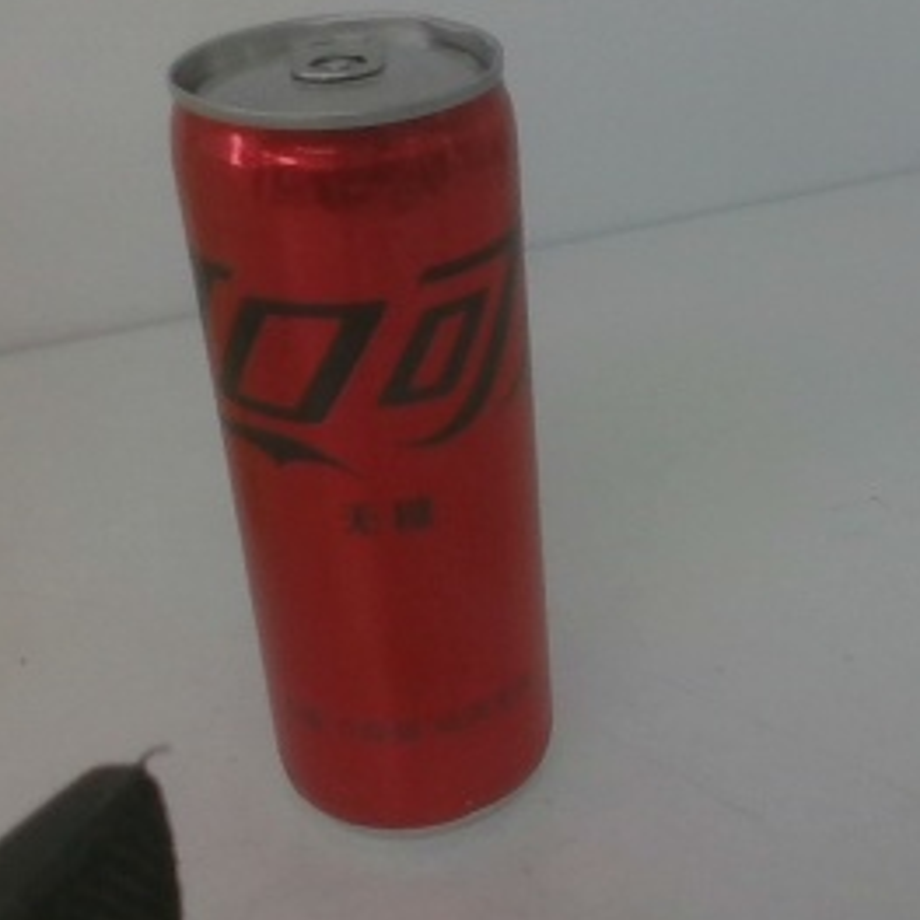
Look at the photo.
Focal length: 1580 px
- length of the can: 6.0 in
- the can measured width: 2.1 in
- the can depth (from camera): 10.2 in
